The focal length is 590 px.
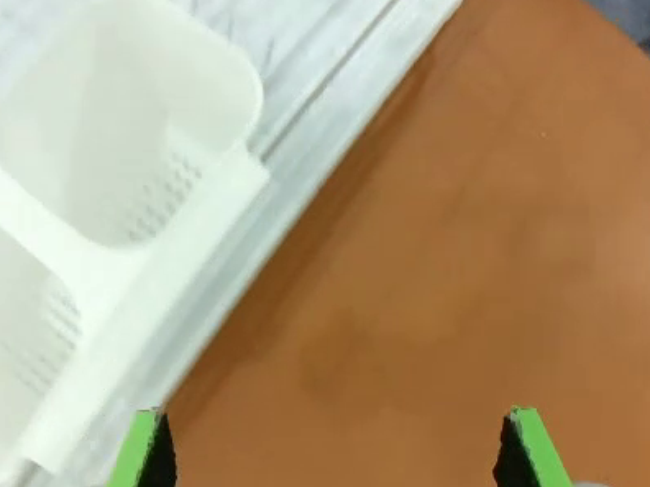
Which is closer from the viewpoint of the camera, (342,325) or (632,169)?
(342,325)

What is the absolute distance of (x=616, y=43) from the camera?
14.12 inches

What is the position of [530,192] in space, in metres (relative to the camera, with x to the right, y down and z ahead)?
(0.119, -0.030, 0.332)

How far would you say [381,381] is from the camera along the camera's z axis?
1.005 ft

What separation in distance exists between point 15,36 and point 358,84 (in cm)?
20.9

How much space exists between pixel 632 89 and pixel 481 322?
0.641 feet

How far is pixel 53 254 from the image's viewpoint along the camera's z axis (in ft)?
0.506

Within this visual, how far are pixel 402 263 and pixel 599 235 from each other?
0.415 feet

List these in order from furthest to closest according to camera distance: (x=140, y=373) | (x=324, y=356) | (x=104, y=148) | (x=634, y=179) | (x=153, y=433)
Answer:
(x=634, y=179)
(x=324, y=356)
(x=140, y=373)
(x=104, y=148)
(x=153, y=433)

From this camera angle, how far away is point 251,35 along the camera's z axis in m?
0.327

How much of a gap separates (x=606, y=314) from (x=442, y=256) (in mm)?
110

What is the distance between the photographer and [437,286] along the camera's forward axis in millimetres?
316

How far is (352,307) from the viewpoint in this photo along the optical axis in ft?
1.015

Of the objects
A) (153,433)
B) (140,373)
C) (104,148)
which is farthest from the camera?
(140,373)

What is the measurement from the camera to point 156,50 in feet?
0.532

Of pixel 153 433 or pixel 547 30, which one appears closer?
pixel 153 433

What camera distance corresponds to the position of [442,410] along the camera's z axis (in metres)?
0.308

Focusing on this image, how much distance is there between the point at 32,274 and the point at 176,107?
64 mm

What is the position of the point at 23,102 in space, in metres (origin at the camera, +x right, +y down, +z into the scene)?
(-0.088, -0.042, 0.156)

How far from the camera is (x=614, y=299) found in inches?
12.97

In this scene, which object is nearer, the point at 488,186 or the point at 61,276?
the point at 61,276

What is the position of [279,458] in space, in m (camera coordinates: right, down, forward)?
(-0.024, 0.111, 0.295)

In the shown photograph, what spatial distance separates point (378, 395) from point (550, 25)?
257mm
